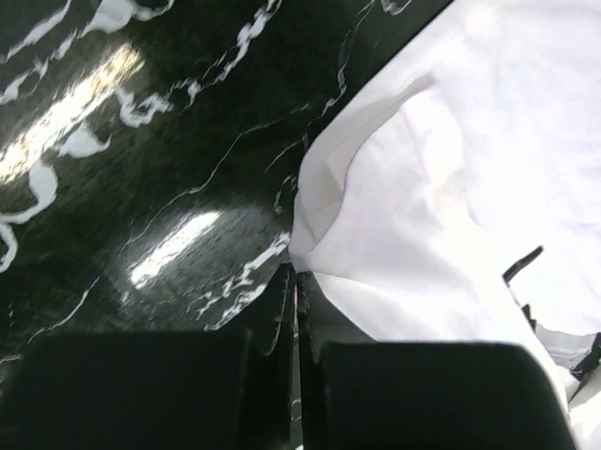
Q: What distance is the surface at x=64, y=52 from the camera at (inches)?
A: 6.4 inches
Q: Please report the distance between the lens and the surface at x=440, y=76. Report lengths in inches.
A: 8.5 inches
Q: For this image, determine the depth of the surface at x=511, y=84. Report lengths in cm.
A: 23.3 centimeters
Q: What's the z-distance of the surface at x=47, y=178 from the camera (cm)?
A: 17.8 centimeters
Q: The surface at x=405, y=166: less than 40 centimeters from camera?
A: yes
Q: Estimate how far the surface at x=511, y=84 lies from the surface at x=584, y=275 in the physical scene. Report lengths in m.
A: 0.204 meters
